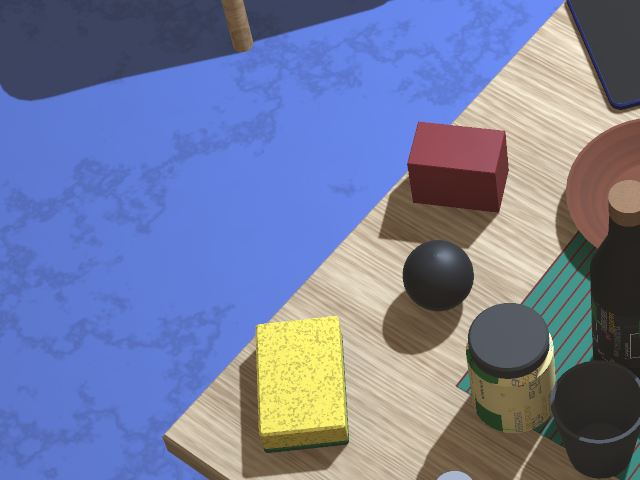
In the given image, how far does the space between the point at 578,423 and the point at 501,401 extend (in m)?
0.07

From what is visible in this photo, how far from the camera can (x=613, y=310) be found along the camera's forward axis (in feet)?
5.01

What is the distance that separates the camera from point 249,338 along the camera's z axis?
2.42 metres

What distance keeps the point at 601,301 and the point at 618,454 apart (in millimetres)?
120

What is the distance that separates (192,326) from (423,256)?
2.722 ft

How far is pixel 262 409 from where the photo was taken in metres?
1.62

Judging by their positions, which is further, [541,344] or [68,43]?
[68,43]

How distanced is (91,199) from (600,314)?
115.7 centimetres

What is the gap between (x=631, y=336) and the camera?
1.55 meters

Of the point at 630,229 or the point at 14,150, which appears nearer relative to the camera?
the point at 630,229

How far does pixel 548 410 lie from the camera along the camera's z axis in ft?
5.26

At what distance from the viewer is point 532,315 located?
155.9 cm

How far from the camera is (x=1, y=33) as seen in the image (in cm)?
276.6

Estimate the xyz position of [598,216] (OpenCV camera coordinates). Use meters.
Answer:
(0.240, -0.020, 1.715)

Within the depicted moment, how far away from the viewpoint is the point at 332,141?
101.60 inches

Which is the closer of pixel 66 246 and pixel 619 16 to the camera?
pixel 619 16

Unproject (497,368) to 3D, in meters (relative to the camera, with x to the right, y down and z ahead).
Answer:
(0.137, 0.099, 1.536)
